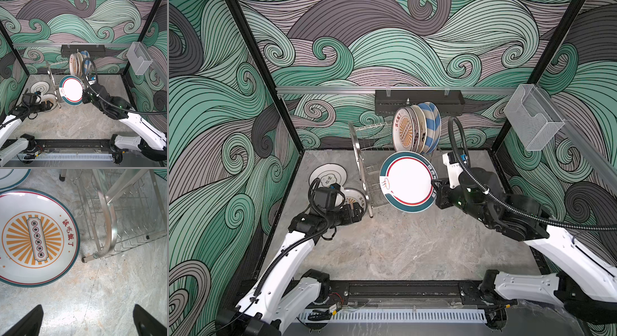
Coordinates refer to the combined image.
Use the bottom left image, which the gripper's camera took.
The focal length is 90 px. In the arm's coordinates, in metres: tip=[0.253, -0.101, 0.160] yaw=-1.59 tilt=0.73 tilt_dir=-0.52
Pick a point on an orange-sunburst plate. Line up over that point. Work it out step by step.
Orange-sunburst plate: pixel (24, 238)
Going straight down, the gripper lands at: (62, 286)
Gap right in the image: about -0.087 m
Gap up in the image: about 0.103 m
Image right, in the arm's axes = (cos(yaw), sin(yaw)) = (cos(-1.59), sin(-1.59)) = (-0.019, -1.000)
Image up, in the arm's axes = (-sin(yaw), cos(yaw)) = (1.000, -0.019)
Move = gap right * image right + gap up * image up = -0.087 * (-0.019, -1.000) + 0.103 * (1.000, -0.019) = (0.105, 0.085) m
New position = tip + move = (0.253, -0.101) + (0.105, 0.085) = (0.358, -0.016) m
Distance to move = sqrt(0.105^2 + 0.085^2) = 0.135 m
Already lined up (within 0.02 m)? 0.135 >= 0.02, so no
